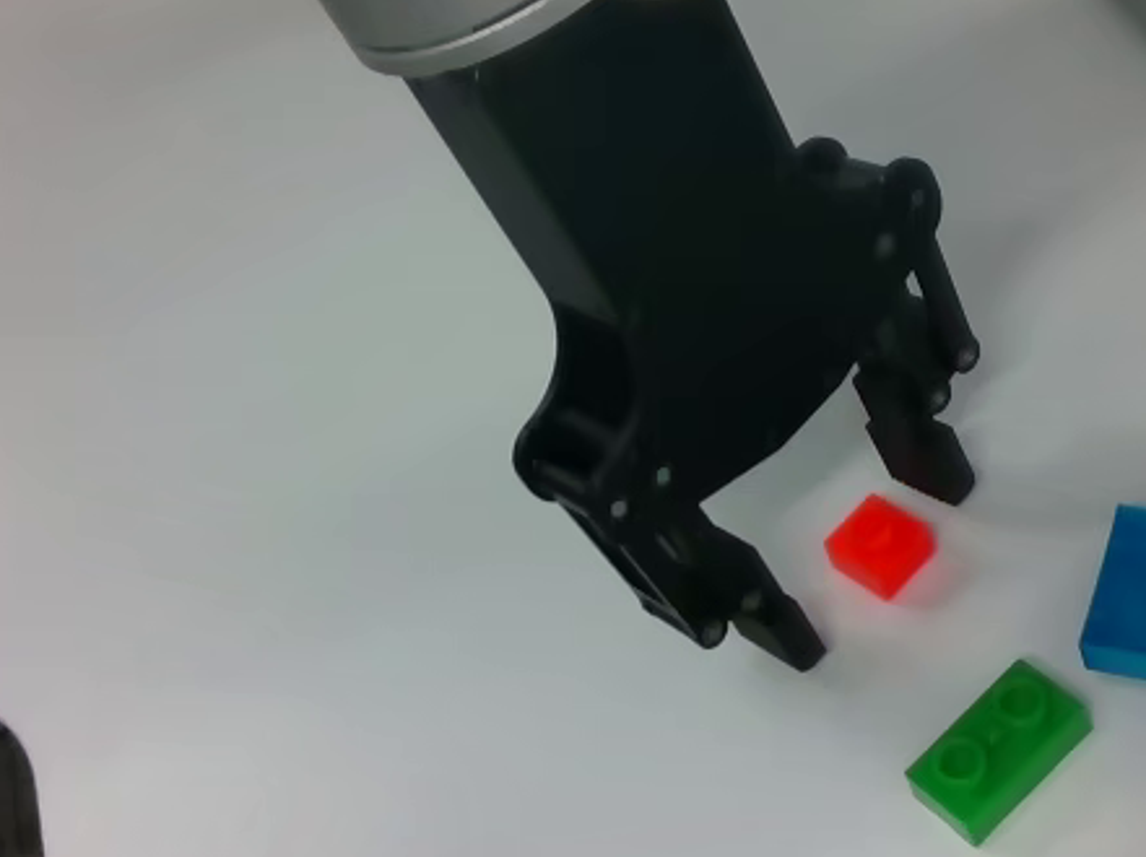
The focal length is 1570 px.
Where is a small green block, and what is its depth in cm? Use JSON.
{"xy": [1022, 725], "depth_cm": 28.3}
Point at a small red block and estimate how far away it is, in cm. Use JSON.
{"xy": [882, 544], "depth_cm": 32.0}
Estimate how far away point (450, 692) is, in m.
0.347
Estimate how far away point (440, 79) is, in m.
0.223
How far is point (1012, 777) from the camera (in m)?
0.279
